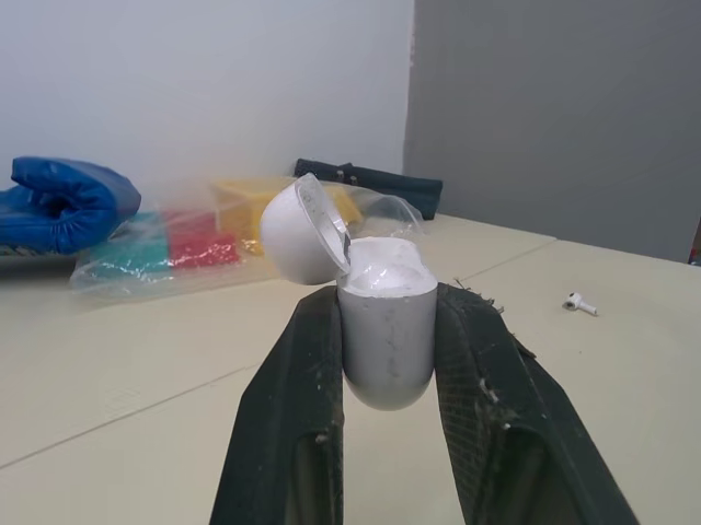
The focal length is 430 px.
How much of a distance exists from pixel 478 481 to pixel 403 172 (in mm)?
988

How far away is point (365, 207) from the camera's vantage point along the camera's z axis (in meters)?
0.619

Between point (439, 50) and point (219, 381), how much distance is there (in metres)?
0.856

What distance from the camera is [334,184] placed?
628mm

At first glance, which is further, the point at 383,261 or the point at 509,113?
the point at 509,113

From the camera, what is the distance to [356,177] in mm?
721

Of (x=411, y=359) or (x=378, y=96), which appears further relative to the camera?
(x=378, y=96)

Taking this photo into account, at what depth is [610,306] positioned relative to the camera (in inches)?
15.92

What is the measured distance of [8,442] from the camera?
20.9 centimetres

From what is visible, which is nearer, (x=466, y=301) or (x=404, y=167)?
(x=466, y=301)

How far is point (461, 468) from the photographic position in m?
0.071

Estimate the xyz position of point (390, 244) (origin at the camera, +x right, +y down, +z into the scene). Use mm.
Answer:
(8, -4, 94)

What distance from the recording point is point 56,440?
0.212m

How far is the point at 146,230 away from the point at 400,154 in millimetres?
652

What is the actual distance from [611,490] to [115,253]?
0.454 meters

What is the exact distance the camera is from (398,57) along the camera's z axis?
2.968 feet

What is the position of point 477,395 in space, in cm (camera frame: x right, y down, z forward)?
(1.8, 2.0, 6.3)

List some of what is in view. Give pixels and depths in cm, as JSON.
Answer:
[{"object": "white earbud case", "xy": [383, 334], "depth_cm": 8.1}]
